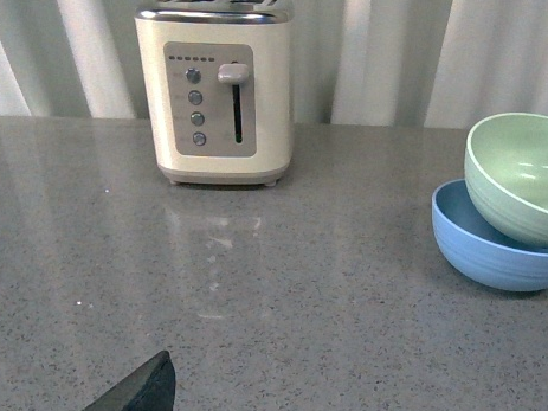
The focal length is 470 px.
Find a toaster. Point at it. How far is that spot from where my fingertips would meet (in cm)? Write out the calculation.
Where the fingertips would meet: pixel (364, 369), depth ≈ 10.2 cm
Toaster: pixel (217, 50), depth ≈ 44.5 cm
Ahead = object depth - fingertip depth = 44.5 - 10.2 = 34.3 cm
Right of the fingertips ≈ -10.9 cm
Down from the fingertips ≈ -22.9 cm
Total distance = √(ahead² + right² + down²) = √(34.3² + (-10.9)² + (-22.9)²) = 42.7 cm
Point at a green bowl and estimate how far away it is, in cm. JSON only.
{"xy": [540, 145], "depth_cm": 42.2}
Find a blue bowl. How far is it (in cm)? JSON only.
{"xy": [487, 256], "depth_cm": 34.9}
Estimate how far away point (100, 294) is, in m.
0.368
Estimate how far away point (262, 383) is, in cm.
29.5
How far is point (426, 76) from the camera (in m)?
0.752
